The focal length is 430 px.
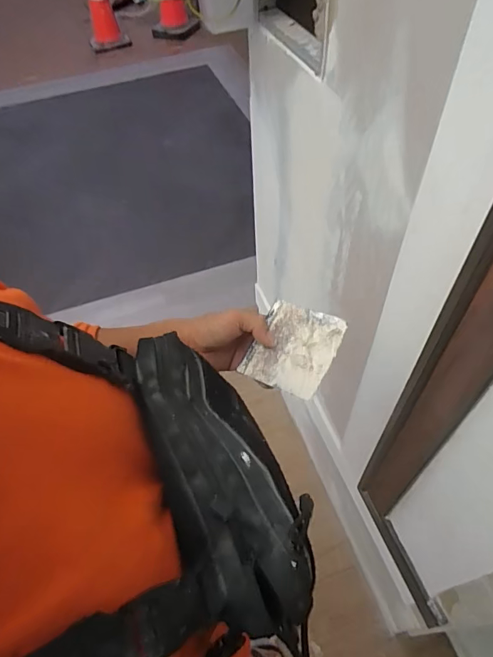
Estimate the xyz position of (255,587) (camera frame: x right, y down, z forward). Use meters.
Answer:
(0.006, 0.168, 0.278)

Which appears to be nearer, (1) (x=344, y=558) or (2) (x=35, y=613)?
(2) (x=35, y=613)

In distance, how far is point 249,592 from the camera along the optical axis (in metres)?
0.275

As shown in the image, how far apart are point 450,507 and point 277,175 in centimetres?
79.2

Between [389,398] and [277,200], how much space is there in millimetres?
559

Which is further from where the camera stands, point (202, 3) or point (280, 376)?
point (202, 3)

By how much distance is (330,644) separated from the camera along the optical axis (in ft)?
3.977

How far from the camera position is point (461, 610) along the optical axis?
2.541 ft

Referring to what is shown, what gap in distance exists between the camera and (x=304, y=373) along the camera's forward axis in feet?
1.615

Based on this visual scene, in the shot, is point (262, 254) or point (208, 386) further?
point (262, 254)

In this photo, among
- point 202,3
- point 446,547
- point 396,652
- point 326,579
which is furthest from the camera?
point 326,579

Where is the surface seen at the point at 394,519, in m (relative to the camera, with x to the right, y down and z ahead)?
(0.308, 0.396, 0.895)

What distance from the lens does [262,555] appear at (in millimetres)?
289

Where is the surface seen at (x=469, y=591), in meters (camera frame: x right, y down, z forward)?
(0.368, 0.435, 0.713)

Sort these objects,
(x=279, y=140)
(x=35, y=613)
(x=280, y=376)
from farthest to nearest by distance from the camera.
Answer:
(x=279, y=140) → (x=280, y=376) → (x=35, y=613)

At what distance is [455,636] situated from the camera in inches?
44.24

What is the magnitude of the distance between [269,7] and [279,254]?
0.551 metres

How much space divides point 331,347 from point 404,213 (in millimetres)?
227

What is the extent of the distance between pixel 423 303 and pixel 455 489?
11.01 inches

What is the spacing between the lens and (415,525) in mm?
818

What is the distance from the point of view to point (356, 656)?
3.869ft

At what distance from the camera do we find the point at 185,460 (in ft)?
1.042

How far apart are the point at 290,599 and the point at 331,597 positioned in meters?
1.198
